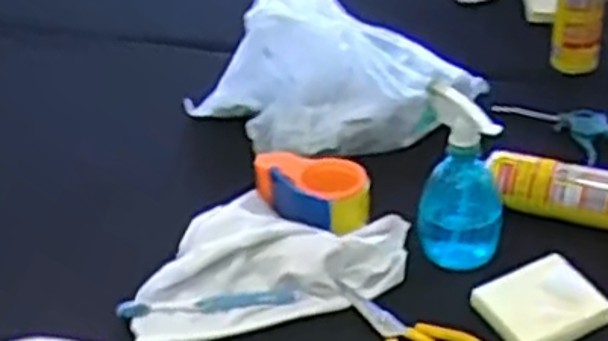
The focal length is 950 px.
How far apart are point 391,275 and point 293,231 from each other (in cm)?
11.6

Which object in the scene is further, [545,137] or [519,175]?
[545,137]

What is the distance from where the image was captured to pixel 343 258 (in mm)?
1001

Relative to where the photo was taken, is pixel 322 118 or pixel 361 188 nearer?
pixel 361 188

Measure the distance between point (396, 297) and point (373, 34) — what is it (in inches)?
15.91

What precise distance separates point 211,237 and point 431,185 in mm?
239

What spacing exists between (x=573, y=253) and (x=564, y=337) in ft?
0.578

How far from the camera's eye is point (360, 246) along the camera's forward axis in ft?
3.327

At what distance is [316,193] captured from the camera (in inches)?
41.56

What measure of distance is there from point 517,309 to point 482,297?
0.124ft

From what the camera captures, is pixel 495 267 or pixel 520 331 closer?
pixel 520 331

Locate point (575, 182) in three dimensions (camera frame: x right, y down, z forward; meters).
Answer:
(0.300, 0.013, 1.043)

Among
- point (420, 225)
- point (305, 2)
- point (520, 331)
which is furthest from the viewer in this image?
point (305, 2)

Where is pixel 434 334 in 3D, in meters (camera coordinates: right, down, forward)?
(0.128, 0.161, 0.926)

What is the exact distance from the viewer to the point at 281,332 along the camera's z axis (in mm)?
952

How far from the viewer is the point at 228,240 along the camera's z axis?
3.265 ft

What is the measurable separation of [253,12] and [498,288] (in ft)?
1.569

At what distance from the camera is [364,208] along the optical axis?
1034 millimetres

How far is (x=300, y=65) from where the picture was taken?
1.287m

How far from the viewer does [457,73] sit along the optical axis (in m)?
1.257

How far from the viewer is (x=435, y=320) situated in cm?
94.3

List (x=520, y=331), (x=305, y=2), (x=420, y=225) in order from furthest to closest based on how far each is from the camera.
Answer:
(x=305, y=2), (x=420, y=225), (x=520, y=331)

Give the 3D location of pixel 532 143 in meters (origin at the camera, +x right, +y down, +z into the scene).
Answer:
(0.299, -0.036, 1.239)
